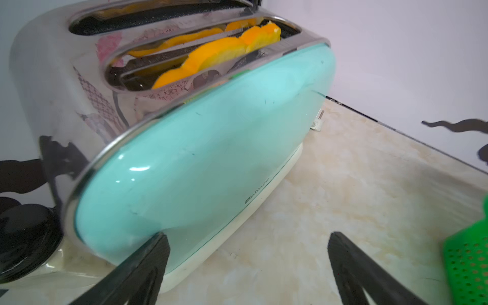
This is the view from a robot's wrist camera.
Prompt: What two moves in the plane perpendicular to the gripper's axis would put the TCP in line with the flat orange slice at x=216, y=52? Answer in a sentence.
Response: To center the flat orange slice at x=216, y=52 on the tool axis, the gripper moves 18 mm left and 89 mm up.

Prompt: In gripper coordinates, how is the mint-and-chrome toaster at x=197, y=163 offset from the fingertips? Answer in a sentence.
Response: It's 25 mm left, 41 mm up and 13 mm forward.

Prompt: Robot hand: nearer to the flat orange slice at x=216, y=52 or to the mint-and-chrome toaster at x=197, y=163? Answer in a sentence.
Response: Closest is the mint-and-chrome toaster.

